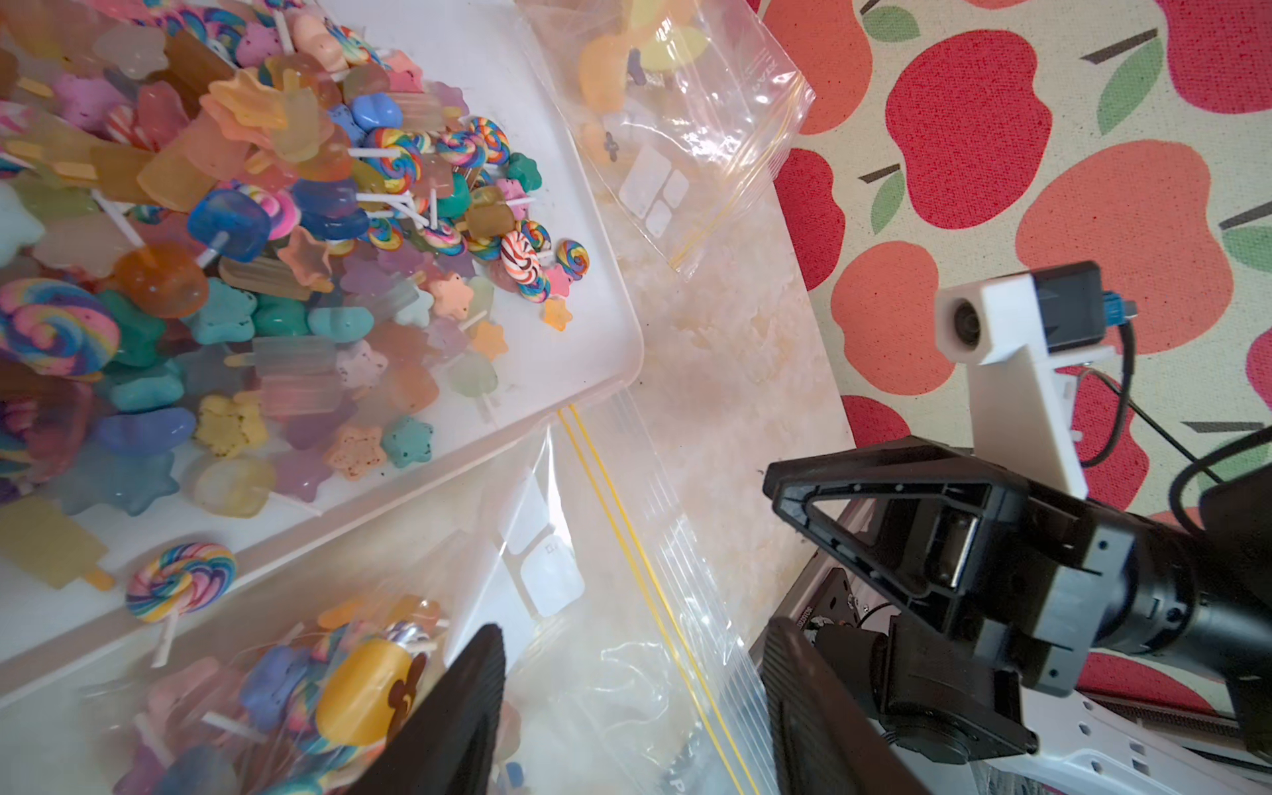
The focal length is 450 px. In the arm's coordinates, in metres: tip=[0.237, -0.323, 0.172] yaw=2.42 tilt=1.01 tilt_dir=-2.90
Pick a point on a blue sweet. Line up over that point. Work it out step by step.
Blue sweet: at (222, 321)
Spot straight below the gripper: (402, 584)
Offset right in the image ≈ -0.081 m
Offset up in the image ≈ 0.089 m
Image right, in the arm's axes = (cos(yaw), sin(yaw)) = (cos(2.42), sin(2.42)) = (-0.751, 0.661)
Image up, in the arm's axes = (-sin(yaw), cos(yaw)) = (-0.661, -0.751)
Move = offset right × image right + offset up × image up = -0.081 × (-0.751, 0.661) + 0.089 × (-0.661, -0.751) = (0.002, -0.120) m
Goal = tip + move = (0.237, -0.323) + (0.002, -0.120) = (0.239, -0.443) m
Distance to move = √(0.002² + (-0.120)²) = 0.120 m
Lined up to begin with (within 0.02 m)? 0.120 ≥ 0.02, so no
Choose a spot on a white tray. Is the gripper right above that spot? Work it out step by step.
White tray: at (580, 352)
Spot straight below the gripper: (402, 584)
Offset right in the image ≈ 0.093 m
Offset up in the image ≈ 0.131 m
Image right, in the arm's axes = (cos(yaw), sin(yaw)) = (cos(2.42), sin(2.42)) = (-0.751, 0.661)
Image up, in the arm's axes = (-sin(yaw), cos(yaw)) = (-0.661, -0.751)
Move = offset right × image right + offset up × image up = 0.093 × (-0.751, 0.661) + 0.131 × (-0.661, -0.751) = (-0.156, -0.037) m
Goal = tip + move = (0.237, -0.323) + (-0.156, -0.037) = (0.081, -0.360) m
Distance to move = √((-0.156)² + (-0.037)²) = 0.160 m
Lined up (within 0.02 m)? 0.160 ≥ 0.02, so no
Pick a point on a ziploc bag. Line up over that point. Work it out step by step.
Ziploc bag: at (642, 73)
Spot straight below the gripper: (402, 584)
Offset right in the image ≈ 0.102 m
Offset up in the image ≈ 0.319 m
Image right, in the arm's axes = (cos(yaw), sin(yaw)) = (cos(2.42), sin(2.42)) = (-0.751, 0.661)
Image up, in the arm's axes = (-sin(yaw), cos(yaw)) = (-0.661, -0.751)
Move = offset right × image right + offset up × image up = 0.102 × (-0.751, 0.661) + 0.319 × (-0.661, -0.751) = (-0.287, -0.172) m
Goal = tip + move = (0.237, -0.323) + (-0.287, -0.172) = (-0.050, -0.495) m
Distance to move = √((-0.287)² + (-0.172)²) = 0.335 m
Lined up to begin with (within 0.02 m)? 0.335 ≥ 0.02, so no
